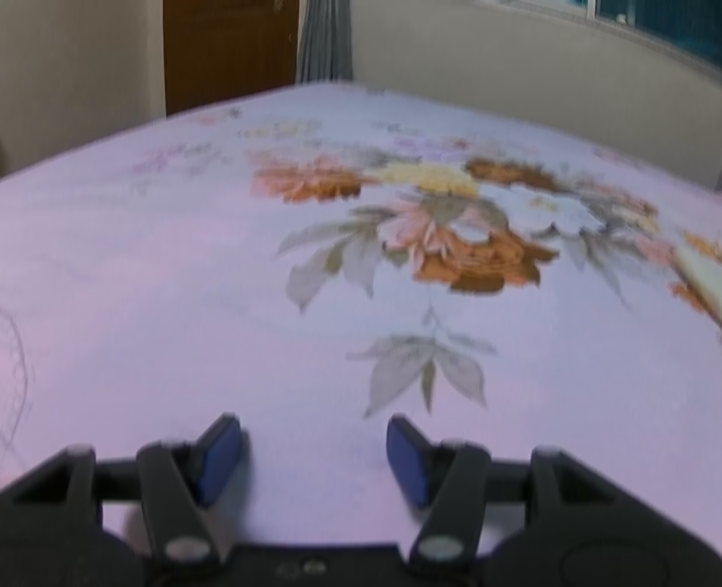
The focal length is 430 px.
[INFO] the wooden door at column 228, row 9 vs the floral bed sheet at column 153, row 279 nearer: floral bed sheet
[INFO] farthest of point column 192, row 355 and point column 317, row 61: point column 317, row 61
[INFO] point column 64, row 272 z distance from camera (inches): 8.6
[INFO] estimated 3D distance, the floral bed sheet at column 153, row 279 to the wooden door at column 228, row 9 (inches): 81.1
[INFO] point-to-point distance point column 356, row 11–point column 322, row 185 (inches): 63.4
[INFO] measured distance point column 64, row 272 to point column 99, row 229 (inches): 2.3
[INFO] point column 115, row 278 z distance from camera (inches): 8.5
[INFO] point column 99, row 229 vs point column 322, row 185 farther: point column 322, row 185
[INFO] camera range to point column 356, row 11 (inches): 60.1
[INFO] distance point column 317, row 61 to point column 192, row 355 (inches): 66.4
